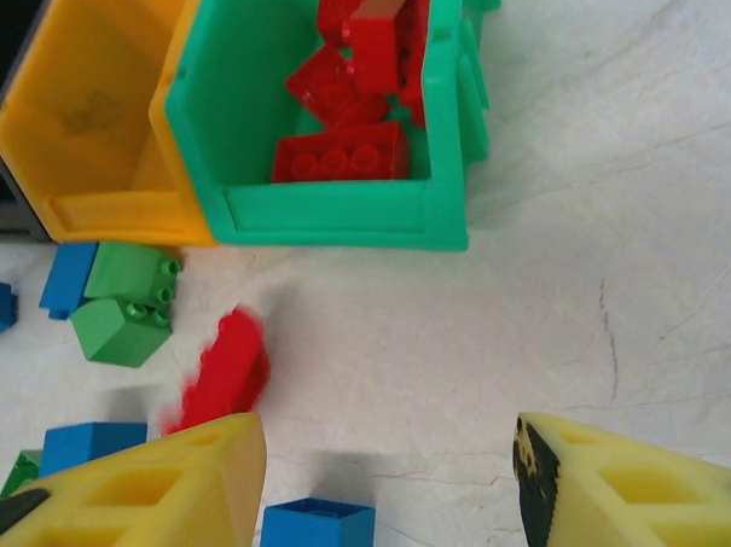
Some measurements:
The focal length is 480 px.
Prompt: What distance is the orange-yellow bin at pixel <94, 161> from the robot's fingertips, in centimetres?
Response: 27.5 cm, roughly.

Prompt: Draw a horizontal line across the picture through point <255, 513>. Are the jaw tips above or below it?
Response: The jaw tips appear above point <255, 513> in the picture.

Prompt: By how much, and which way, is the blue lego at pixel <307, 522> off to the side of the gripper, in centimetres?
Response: Something like 2.8 cm left.

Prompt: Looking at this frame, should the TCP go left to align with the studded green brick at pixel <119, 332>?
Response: Yep.

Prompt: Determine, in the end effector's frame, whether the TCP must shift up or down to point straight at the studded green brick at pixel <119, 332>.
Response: Shift down.

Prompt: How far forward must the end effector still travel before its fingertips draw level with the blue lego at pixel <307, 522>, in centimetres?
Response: The blue lego at pixel <307, 522>: 4.0 cm.

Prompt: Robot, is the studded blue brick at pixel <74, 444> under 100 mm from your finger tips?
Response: Nope.

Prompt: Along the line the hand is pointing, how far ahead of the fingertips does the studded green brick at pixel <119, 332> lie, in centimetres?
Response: 12.4 cm more.

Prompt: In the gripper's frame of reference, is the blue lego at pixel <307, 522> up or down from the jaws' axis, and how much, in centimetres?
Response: You'd move 8.4 cm down.

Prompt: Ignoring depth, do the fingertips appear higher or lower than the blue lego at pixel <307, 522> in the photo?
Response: In the photo, the fingertips appear higher than the blue lego at pixel <307, 522>.

